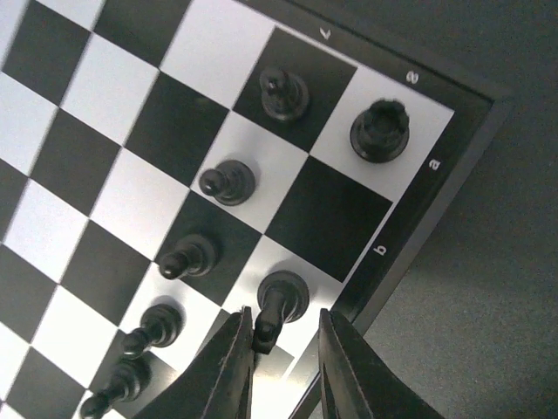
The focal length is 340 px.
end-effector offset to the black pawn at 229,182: 0.7 inches left / 1.3 inches up / 1.0 inches forward
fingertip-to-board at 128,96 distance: 3.9 inches
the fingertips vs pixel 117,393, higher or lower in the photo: higher
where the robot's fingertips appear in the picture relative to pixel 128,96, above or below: below
